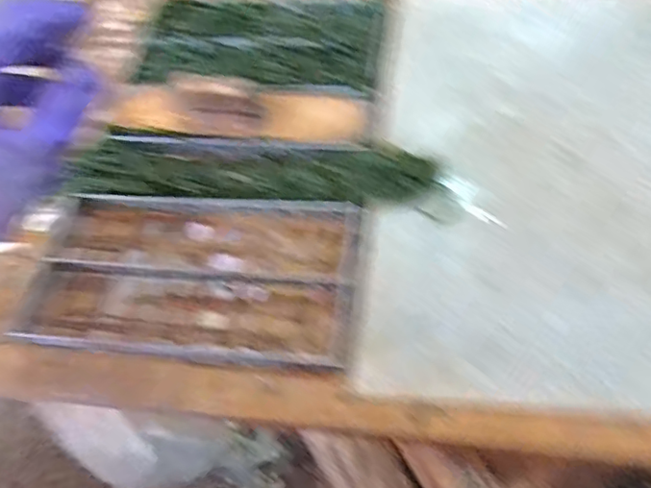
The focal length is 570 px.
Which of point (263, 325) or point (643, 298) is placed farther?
point (263, 325)

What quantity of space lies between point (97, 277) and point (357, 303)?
210 millimetres

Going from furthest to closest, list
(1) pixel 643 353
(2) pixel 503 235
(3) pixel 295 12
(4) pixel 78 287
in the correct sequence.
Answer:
(3) pixel 295 12, (4) pixel 78 287, (2) pixel 503 235, (1) pixel 643 353

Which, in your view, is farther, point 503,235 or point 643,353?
point 503,235

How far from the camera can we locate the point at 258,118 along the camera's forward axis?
0.479m

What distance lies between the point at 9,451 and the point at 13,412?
87mm

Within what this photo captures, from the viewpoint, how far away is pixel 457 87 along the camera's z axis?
45.6 centimetres

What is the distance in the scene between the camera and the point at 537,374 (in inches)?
13.79

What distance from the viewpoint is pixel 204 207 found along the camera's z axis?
459 mm

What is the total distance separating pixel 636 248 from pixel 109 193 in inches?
16.24

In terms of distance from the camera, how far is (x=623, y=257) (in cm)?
37.8

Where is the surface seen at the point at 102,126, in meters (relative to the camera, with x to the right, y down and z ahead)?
(-0.191, -0.101, 0.498)

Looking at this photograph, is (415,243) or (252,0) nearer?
(415,243)

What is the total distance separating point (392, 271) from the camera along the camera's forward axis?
0.398 meters

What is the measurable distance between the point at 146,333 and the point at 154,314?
0.016 m

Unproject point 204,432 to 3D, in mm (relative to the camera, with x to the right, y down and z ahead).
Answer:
(-216, 339, 1029)

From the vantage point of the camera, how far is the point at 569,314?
0.366 metres

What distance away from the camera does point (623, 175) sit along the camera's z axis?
40.6cm

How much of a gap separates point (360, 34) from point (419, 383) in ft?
1.078

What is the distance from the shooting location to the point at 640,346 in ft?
1.140

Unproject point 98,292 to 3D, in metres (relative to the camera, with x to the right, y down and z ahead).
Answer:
(-0.176, 0.038, 0.451)

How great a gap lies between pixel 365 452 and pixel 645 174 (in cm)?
30.1

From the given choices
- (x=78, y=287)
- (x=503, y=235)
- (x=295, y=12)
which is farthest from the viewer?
(x=295, y=12)
